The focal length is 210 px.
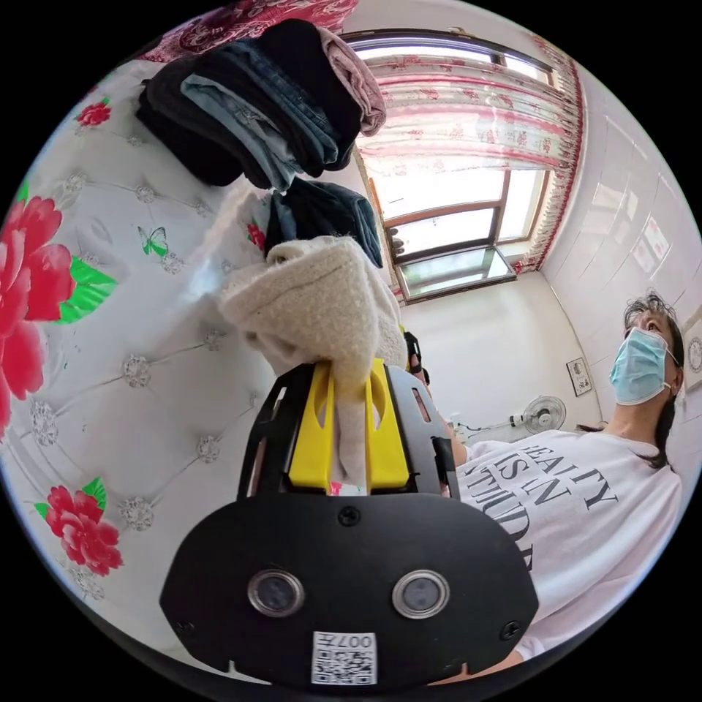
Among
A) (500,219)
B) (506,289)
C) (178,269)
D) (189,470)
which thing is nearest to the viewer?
(189,470)

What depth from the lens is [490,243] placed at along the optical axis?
2.41 m

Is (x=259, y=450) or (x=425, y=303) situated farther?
(x=425, y=303)

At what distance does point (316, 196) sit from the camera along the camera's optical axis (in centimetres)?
47.3

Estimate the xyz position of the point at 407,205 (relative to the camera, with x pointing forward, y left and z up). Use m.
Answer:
(1.973, -0.635, 1.781)

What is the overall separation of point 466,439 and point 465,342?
4.138 feet

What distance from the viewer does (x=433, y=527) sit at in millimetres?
42

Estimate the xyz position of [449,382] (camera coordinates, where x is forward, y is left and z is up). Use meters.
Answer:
(2.452, -1.229, -0.328)

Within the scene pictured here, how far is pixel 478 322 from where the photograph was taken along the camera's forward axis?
2.52 metres

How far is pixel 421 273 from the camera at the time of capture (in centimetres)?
288.0

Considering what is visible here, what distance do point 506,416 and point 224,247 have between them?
3.00 m

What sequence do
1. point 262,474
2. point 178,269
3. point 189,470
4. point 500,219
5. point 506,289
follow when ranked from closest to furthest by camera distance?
point 262,474
point 189,470
point 178,269
point 500,219
point 506,289

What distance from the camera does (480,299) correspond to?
2589 millimetres

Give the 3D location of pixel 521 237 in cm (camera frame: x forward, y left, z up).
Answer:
(217.1, -257.7, 183.2)

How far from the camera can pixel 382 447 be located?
0.07 meters

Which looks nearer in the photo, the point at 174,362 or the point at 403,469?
the point at 403,469

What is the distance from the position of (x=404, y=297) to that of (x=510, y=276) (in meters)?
1.56

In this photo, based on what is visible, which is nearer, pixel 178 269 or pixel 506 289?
pixel 178 269

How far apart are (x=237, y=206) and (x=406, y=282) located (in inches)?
109.72

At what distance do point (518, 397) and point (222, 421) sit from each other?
302.4cm

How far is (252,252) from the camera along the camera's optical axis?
40.7cm

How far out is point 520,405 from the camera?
2088 mm

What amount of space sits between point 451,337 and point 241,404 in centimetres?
277.1
